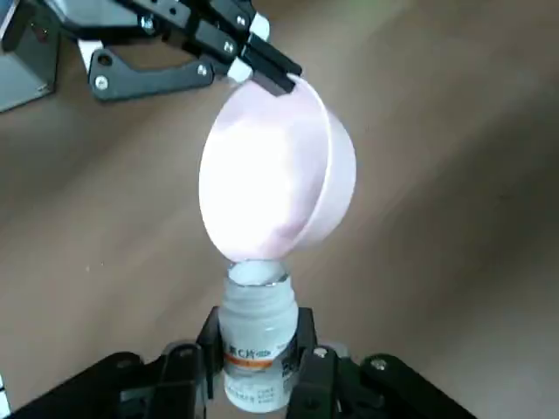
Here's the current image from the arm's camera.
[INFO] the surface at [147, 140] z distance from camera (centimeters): 60
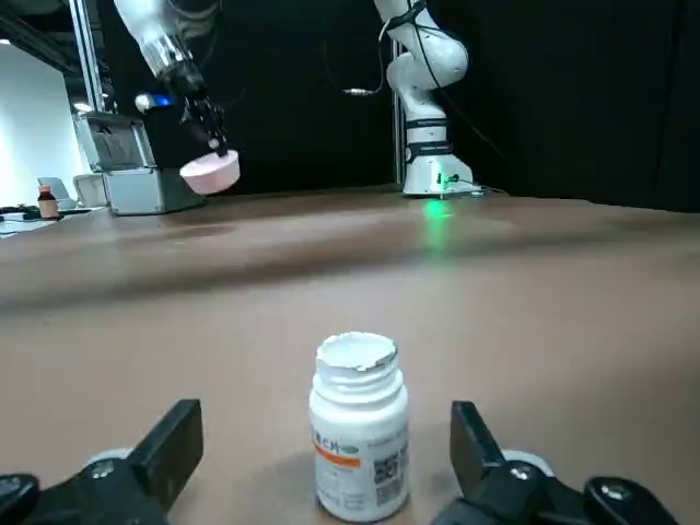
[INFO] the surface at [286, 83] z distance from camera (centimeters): 167
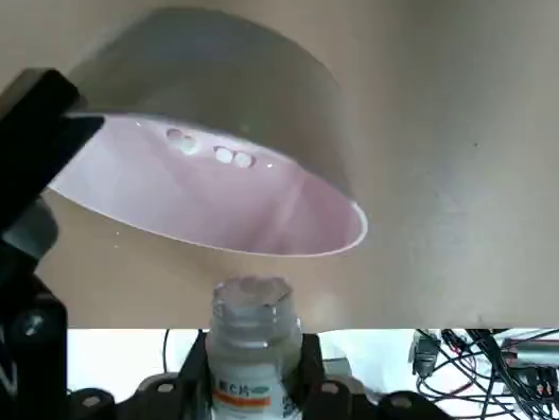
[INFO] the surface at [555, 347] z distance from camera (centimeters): 58
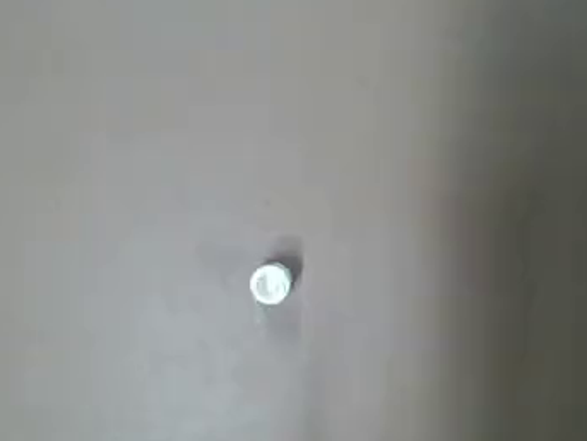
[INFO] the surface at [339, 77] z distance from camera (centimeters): 61
